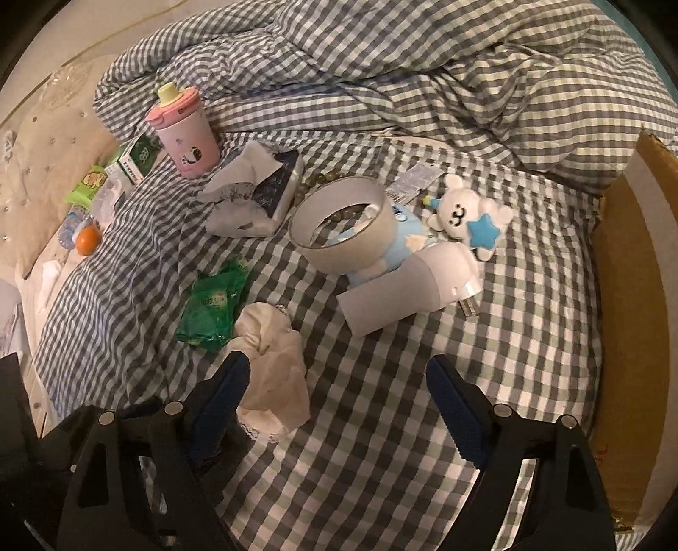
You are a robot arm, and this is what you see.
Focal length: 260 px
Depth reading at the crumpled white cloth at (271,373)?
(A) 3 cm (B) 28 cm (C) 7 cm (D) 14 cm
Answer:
D
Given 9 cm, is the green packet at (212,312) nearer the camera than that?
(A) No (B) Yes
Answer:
A
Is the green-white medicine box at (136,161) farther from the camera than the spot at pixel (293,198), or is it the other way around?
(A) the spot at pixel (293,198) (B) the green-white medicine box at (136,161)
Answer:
B
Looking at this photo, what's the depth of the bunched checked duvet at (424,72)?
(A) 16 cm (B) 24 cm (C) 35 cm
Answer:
B
